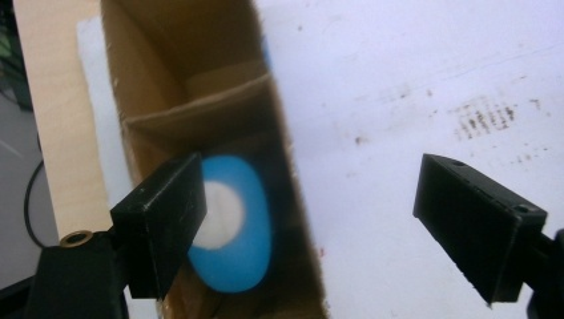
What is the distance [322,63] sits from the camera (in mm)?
348

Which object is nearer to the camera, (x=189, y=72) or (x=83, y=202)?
(x=189, y=72)

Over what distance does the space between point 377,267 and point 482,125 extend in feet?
0.67

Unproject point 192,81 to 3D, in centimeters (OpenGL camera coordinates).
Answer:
(-10.8, 9.3, -34.5)

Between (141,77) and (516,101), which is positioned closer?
(141,77)

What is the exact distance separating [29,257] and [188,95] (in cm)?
110.7

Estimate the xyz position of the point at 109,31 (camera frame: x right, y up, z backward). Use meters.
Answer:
(-0.114, 0.085, -0.189)

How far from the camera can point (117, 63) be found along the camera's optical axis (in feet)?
0.62

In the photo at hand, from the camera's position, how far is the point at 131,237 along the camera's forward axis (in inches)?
2.71

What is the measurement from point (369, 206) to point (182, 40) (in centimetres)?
26.1

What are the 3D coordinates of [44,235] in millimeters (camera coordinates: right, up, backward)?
(-839, -269, -1010)

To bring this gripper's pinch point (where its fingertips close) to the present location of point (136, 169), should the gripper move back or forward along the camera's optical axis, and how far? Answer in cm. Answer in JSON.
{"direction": "forward", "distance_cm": 6.3}

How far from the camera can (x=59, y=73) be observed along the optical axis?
1.240 ft

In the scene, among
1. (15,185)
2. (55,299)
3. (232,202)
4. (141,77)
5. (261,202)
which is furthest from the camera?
(15,185)

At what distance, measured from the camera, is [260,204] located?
168mm

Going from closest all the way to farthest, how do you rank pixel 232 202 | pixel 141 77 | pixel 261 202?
pixel 232 202
pixel 261 202
pixel 141 77

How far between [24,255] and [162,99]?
3.828 ft

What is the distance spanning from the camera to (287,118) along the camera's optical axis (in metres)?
0.34

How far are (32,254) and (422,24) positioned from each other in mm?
1336

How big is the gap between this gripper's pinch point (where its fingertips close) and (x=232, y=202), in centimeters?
4.6

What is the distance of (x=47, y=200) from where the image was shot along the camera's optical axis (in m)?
1.02

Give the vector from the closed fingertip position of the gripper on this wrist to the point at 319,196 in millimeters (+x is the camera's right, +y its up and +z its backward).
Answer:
(33, -34, -218)

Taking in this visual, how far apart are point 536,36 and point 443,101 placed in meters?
0.14

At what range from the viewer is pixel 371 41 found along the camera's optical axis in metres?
0.35

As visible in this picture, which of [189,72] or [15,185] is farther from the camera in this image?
[15,185]

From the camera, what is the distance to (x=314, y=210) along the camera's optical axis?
33.0 centimetres

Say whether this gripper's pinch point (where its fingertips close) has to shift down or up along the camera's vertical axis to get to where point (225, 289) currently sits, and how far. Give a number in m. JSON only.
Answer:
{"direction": "down", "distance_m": 0.069}
